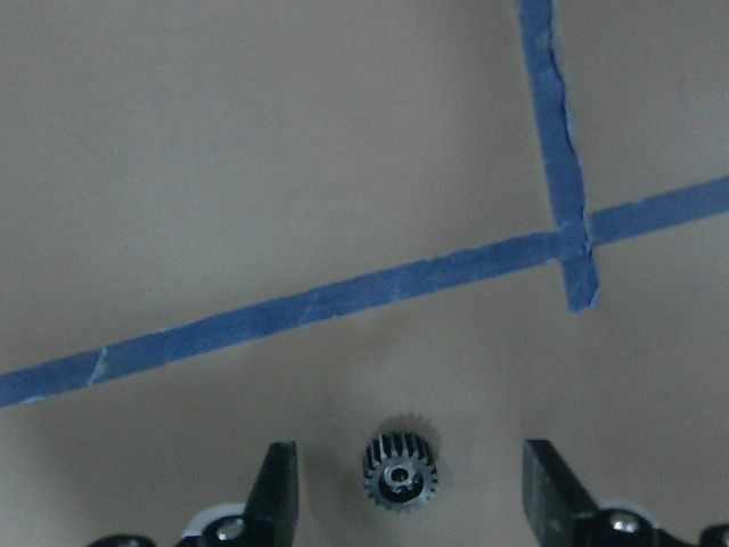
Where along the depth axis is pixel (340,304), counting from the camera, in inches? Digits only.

5.9

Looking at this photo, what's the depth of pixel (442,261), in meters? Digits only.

0.149

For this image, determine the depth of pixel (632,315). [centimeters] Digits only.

15.6

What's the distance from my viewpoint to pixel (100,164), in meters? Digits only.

0.139

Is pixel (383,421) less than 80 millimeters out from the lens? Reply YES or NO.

NO

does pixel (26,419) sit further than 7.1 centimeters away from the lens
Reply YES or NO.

YES

